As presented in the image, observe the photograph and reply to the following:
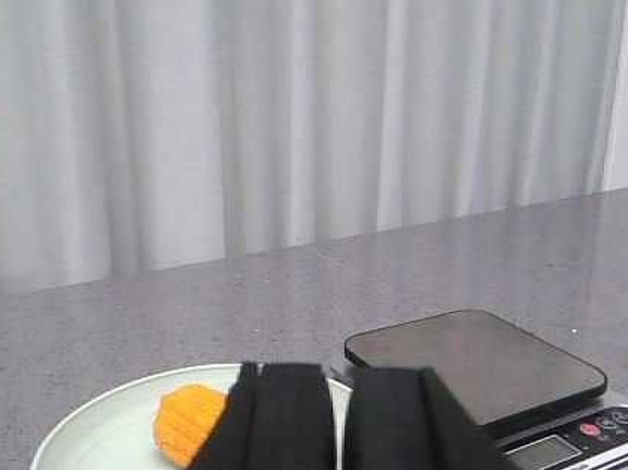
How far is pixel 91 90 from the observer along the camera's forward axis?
71.2 cm

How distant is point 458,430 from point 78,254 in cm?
69.7

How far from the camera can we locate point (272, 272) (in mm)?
789

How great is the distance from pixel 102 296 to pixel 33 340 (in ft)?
0.364

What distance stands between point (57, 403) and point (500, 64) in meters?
0.725

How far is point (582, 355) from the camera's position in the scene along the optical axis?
1.922 feet

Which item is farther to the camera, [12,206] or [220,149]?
[220,149]

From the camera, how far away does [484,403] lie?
43.7 cm

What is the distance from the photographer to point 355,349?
0.515 meters

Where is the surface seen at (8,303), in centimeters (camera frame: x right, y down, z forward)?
(-28.6, 6.4, 70.0)

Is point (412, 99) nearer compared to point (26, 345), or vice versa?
point (26, 345)

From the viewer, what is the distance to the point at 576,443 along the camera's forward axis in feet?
1.381

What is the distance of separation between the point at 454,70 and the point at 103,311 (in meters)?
0.540

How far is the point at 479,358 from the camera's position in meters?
0.497

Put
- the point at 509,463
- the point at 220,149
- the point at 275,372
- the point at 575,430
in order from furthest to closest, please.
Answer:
the point at 220,149, the point at 575,430, the point at 275,372, the point at 509,463

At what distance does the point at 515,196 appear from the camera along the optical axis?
107.0 centimetres

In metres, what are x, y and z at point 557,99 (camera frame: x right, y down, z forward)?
(0.355, -0.198, 1.062)

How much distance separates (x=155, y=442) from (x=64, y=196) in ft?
1.088

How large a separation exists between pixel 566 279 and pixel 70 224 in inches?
19.86

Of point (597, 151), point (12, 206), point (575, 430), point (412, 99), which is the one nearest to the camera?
point (575, 430)

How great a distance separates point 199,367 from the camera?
1.662 ft

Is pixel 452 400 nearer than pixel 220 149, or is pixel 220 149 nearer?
pixel 452 400

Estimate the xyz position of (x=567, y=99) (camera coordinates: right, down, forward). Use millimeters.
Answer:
(374, -200, 1074)
